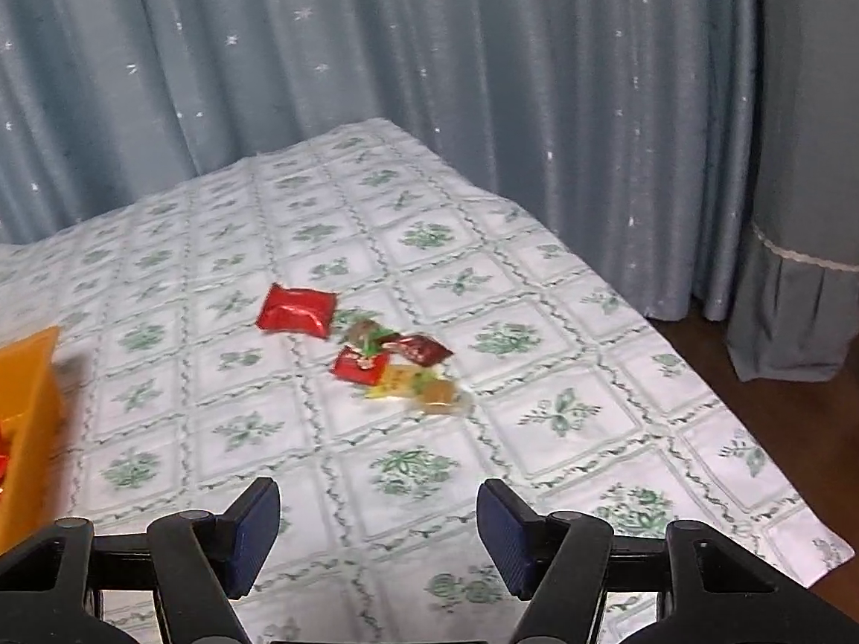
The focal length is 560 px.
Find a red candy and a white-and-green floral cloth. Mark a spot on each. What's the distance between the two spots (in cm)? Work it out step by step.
Red candy: at (290, 310), depth ≈ 46.9 cm
White-and-green floral cloth: at (187, 401), depth ≈ 44.6 cm
Offset across the image ≈ 11.5 cm
Depth offset = 46.9 - 44.6 = 2.3 cm
Total distance = √(offset across the image² + depth offset²) = √(11.5² + 2.3²) = 11.7 cm
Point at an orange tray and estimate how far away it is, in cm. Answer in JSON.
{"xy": [9, 387], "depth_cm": 46.6}
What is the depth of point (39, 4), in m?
0.689
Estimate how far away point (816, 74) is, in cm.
73.5
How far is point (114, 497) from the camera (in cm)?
37.8
